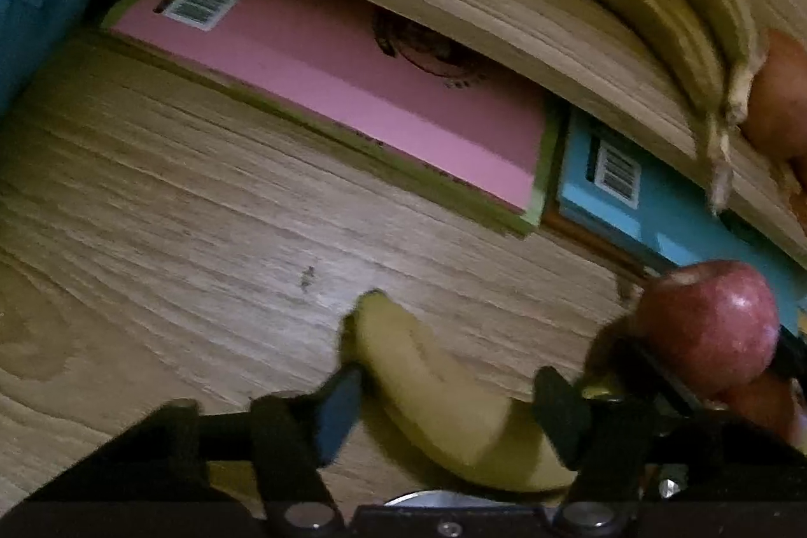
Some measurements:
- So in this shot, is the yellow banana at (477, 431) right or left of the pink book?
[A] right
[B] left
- A
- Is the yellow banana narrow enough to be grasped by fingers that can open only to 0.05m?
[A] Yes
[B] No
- A
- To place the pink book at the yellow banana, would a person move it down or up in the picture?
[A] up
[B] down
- B
